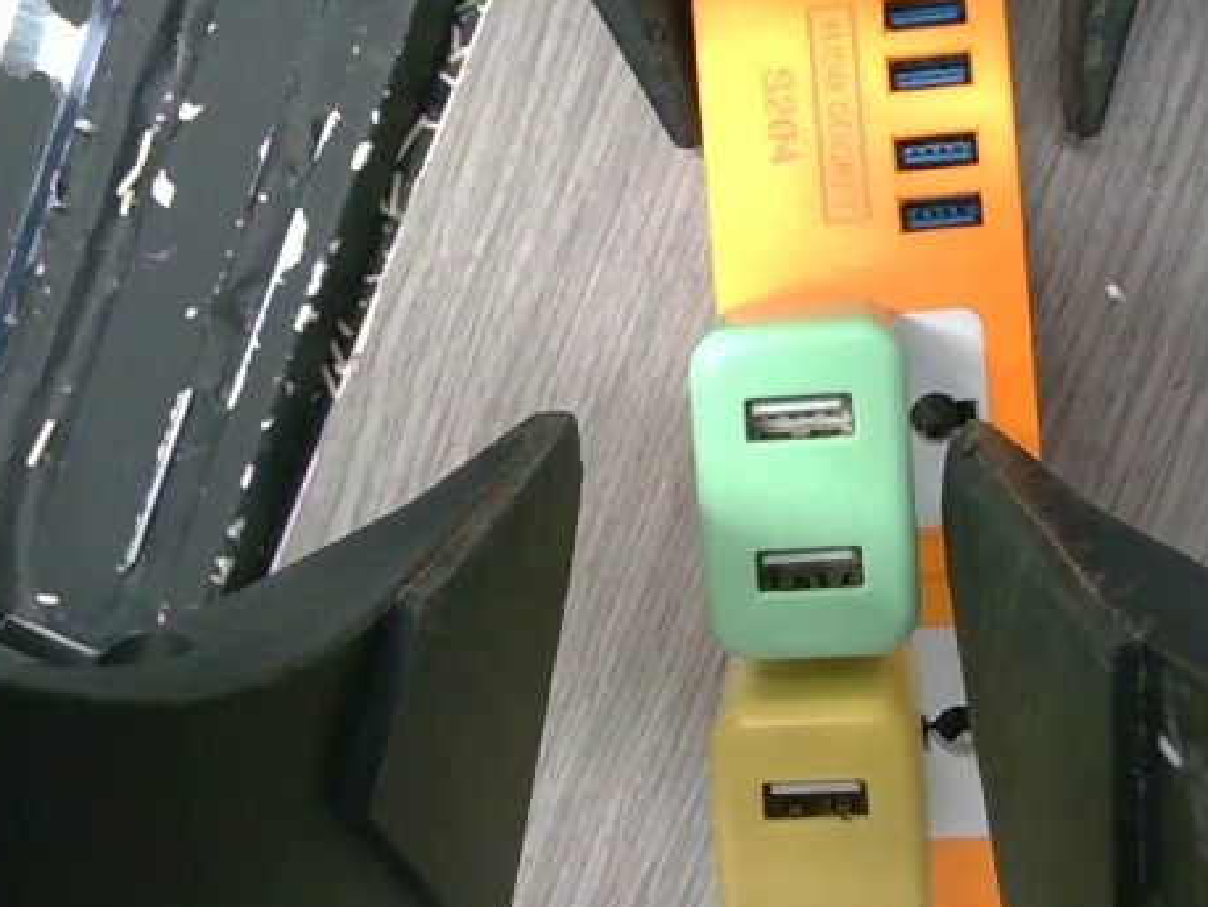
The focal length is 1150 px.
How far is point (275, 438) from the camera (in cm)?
22.1
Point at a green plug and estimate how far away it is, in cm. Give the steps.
Pixel: (800, 378)
Endpoints: (795, 319), (813, 653)
Size in pixels = √((813 - 795)² + (653 - 319)²) = 334 px
Actual size ≈ 3.9 cm
Distance from the camera = focal length · actual size / size in pixels = 1150 · 3.9 / 334 = 13.4 cm
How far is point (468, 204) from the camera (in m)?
0.215
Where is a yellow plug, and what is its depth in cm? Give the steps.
Pixel: (816, 734)
Endpoints: (712, 799), (920, 786)
Size in pixels = √((920 - 712)² + (799 - 786)²) = 208 px
Actual size ≈ 2.4 cm
Distance from the camera = focal length · actual size / size in pixels = 1150 · 2.4 / 208 = 13.3 cm
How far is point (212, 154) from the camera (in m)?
0.220
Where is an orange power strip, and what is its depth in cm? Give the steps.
Pixel: (855, 54)
Endpoints: (710, 204), (1018, 180)
Size in pixels = √((1018 - 710)² + (204 - 180)²) = 309 px
Actual size ≈ 4.7 cm
Distance from the camera = focal length · actual size / size in pixels = 1150 · 4.7 / 309 = 17.5 cm
